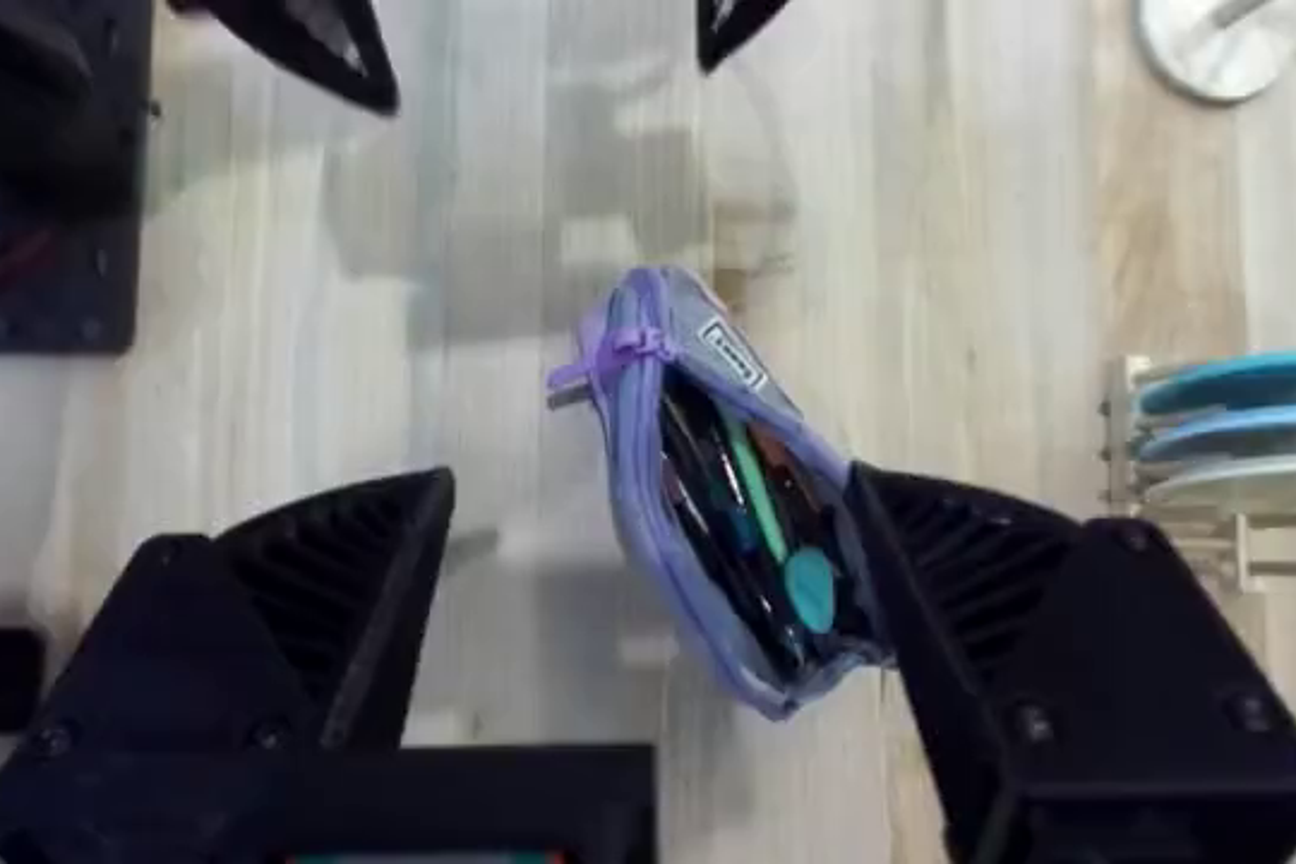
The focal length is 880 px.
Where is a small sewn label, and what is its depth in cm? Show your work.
Location: (718, 337)
Edge pixels: (707, 324), (763, 383)
Span in pixels = √((763 - 707)² + (383 - 324)²) = 81 px
Actual span ≈ 3.9 cm
Distance from the camera = focal length × actual span / span in pixels = 880 × 3.9 / 81 = 42.4 cm
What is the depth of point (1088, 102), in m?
0.51
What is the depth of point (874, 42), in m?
0.50
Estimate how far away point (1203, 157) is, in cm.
52.0
